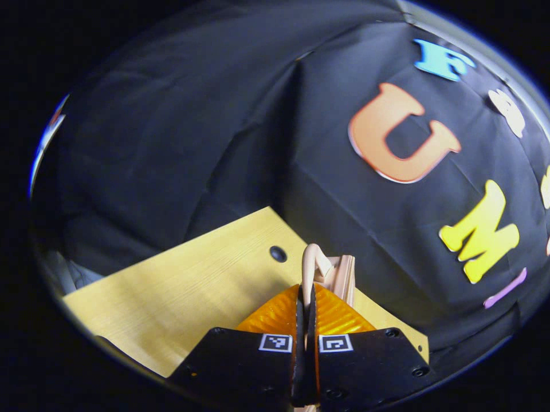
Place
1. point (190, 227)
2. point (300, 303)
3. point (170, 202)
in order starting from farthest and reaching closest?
point (190, 227)
point (170, 202)
point (300, 303)

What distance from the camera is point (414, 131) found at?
31.5cm

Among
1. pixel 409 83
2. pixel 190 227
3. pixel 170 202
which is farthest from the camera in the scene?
pixel 190 227

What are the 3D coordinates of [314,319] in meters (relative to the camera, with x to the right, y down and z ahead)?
(0.018, 0.071, 0.080)

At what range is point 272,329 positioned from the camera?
0.246 ft

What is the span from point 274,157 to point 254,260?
316 mm

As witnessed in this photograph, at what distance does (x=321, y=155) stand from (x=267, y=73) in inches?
11.67

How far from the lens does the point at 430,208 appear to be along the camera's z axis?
33.6 cm

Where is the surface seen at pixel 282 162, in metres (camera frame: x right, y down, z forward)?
(0.017, -0.137, 0.489)

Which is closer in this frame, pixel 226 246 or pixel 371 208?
pixel 226 246

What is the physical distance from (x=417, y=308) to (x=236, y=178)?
82.5 cm

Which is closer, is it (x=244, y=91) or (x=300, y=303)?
(x=300, y=303)

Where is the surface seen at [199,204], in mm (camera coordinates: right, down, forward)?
(-265, -6, 597)

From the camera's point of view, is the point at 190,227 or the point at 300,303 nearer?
the point at 300,303

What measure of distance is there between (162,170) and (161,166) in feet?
0.05

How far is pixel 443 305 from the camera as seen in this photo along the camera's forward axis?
343 millimetres

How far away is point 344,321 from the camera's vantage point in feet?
0.24

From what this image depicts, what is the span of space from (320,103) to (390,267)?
56.3 centimetres

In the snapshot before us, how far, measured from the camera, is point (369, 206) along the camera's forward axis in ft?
1.36

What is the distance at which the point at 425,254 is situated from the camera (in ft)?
1.20

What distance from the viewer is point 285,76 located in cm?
37.5

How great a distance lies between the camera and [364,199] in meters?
0.41

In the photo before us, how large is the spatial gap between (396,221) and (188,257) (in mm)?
475
